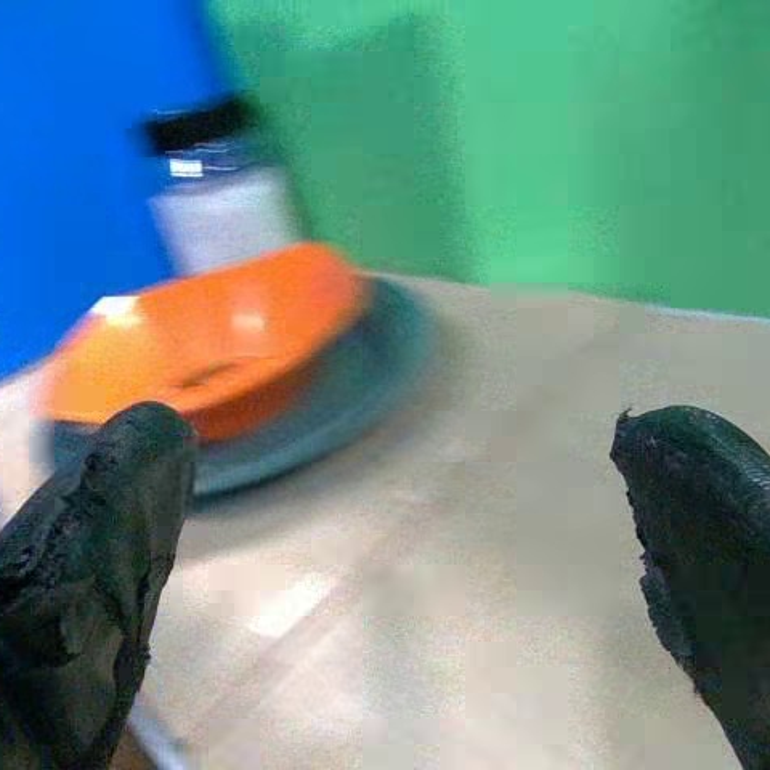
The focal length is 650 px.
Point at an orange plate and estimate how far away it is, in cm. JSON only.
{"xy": [218, 345], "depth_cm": 40.7}
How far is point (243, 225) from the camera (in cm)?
50.8
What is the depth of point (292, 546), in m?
0.271
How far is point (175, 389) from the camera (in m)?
0.390
